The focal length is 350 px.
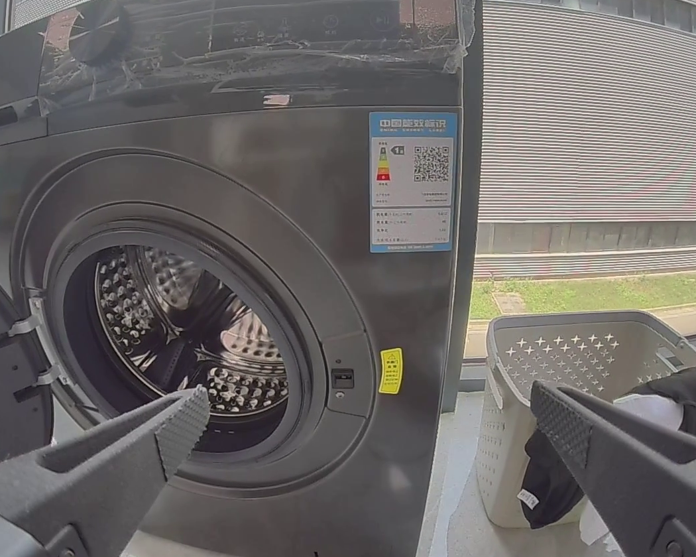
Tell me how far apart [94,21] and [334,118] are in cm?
23.9

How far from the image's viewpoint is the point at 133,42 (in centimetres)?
21.2

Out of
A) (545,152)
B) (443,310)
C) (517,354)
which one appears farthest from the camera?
(545,152)

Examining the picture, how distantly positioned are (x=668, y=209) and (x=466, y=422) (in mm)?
961

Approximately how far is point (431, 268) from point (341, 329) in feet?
0.31

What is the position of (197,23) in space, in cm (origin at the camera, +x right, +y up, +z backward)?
(-11.9, 18.9, -20.5)

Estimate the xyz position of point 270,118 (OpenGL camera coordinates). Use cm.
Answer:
(-5.9, 11.7, -23.3)

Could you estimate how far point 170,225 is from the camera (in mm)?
283

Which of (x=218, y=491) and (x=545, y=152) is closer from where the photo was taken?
(x=218, y=491)

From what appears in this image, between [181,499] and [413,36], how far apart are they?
0.64 meters

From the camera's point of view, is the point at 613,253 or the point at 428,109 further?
the point at 613,253

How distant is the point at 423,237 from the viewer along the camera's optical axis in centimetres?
25.9

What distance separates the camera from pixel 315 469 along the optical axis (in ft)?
1.25

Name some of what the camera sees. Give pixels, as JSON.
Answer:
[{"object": "steel drum", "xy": [179, 329]}]

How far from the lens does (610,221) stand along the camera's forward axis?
0.92 m

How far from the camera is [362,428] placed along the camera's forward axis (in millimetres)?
346

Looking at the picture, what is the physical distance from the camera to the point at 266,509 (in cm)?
43.2

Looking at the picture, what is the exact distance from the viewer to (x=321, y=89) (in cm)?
22.1
